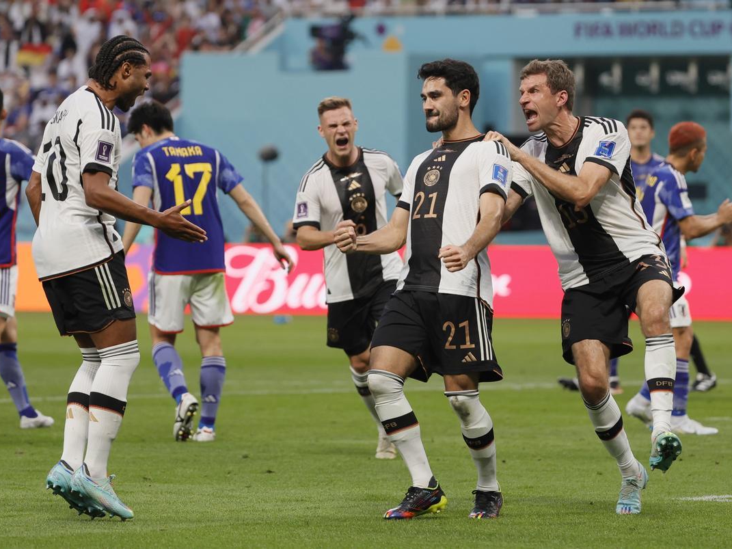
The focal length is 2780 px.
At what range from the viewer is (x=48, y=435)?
20885 mm

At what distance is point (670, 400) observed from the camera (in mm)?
13855

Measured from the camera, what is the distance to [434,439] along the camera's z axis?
68.4 ft

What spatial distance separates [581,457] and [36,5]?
198 ft

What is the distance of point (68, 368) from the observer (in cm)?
3255

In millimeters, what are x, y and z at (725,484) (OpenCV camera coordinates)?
(2113, 1233, 16364)

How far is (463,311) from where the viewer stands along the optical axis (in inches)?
547

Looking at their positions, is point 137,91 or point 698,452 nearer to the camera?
point 137,91

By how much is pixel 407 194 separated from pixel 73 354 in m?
22.4

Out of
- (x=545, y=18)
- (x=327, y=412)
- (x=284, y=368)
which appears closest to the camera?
(x=327, y=412)

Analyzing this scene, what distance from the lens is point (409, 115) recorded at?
230 feet

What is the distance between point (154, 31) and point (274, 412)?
169ft

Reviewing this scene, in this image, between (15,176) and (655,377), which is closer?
(655,377)

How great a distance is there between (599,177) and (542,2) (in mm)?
57350

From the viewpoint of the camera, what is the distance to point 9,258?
22.1 m

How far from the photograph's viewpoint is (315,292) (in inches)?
1943

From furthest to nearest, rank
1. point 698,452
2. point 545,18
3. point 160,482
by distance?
point 545,18 → point 698,452 → point 160,482

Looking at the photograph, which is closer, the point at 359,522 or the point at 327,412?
the point at 359,522

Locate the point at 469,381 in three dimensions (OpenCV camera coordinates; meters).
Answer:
(0.51, 0.53, 13.79)

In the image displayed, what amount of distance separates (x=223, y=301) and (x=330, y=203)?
10.1 ft

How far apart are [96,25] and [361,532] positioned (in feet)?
208

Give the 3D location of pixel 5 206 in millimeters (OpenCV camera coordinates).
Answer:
(-2858, -542, 22087)

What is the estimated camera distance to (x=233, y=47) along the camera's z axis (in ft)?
249
